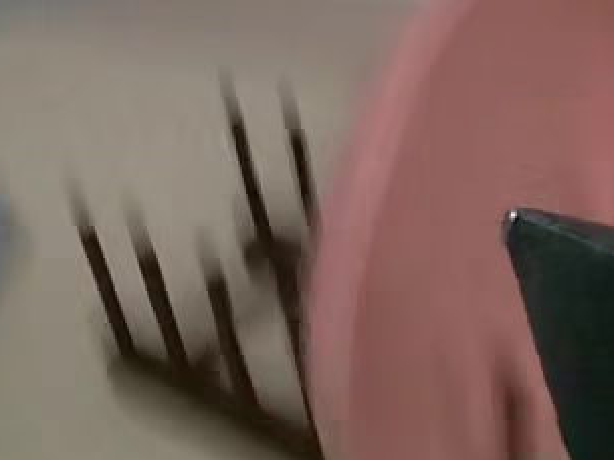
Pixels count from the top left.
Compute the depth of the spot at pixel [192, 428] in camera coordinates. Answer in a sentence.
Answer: The distance between the lens and the spot at pixel [192, 428] is 14.2 inches.
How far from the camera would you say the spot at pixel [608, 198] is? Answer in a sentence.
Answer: Along the camera's viewing axis, the spot at pixel [608, 198] is 12.2 inches out.
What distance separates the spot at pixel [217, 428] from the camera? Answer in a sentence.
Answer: From the lens, the spot at pixel [217, 428] is about 14.1 inches away.
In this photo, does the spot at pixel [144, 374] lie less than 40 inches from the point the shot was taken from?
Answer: yep
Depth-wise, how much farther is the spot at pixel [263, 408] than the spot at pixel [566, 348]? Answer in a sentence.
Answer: From the viewpoint, the spot at pixel [263, 408] is farther than the spot at pixel [566, 348] by approximately 10.1 inches.
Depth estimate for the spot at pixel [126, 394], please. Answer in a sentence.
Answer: The camera depth at the spot at pixel [126, 394] is 15.0 inches.
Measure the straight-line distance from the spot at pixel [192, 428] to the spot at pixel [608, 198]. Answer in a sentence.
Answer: From the spot at pixel [192, 428] to the spot at pixel [608, 198] it is 7.6 inches.
